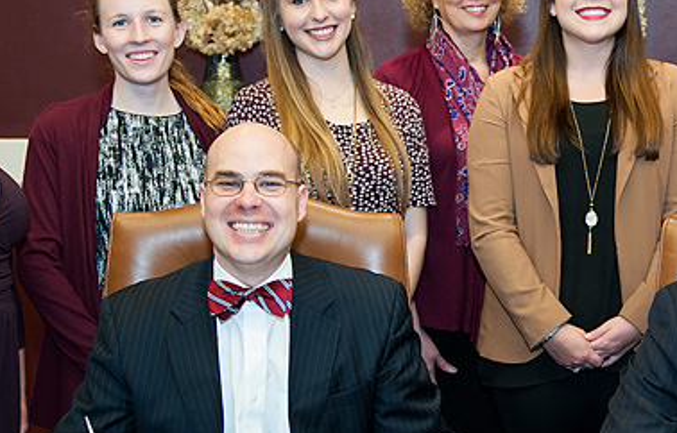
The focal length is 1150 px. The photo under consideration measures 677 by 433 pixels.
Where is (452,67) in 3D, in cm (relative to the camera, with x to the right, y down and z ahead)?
(35, -46, 353)

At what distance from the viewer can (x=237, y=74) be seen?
170 inches

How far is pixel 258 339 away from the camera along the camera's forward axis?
225 centimetres

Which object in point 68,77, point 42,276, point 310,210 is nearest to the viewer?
point 310,210

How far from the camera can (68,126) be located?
3068 mm

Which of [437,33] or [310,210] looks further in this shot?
[437,33]

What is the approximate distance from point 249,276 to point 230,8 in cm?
204

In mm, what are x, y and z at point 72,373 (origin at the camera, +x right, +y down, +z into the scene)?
(-681, 406, 3089)

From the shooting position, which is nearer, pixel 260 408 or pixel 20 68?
pixel 260 408

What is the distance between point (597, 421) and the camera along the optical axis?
9.13 ft

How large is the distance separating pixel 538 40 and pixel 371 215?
794mm

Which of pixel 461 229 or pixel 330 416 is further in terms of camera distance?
pixel 461 229

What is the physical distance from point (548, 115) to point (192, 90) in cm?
101

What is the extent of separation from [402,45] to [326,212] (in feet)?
7.82

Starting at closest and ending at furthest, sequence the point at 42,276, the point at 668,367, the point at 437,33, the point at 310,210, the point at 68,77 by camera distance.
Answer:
the point at 668,367 < the point at 310,210 < the point at 42,276 < the point at 437,33 < the point at 68,77

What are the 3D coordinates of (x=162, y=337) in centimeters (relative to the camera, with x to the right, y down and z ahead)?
(-32, 22, 219)

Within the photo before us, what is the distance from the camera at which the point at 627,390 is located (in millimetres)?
2012

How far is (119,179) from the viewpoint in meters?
3.05

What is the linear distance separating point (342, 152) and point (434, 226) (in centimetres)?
44

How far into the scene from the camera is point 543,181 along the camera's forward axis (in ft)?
9.21

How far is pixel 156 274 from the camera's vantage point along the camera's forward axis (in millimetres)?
2473

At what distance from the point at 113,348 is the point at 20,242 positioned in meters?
0.91

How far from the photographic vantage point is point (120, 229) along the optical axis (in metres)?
2.48
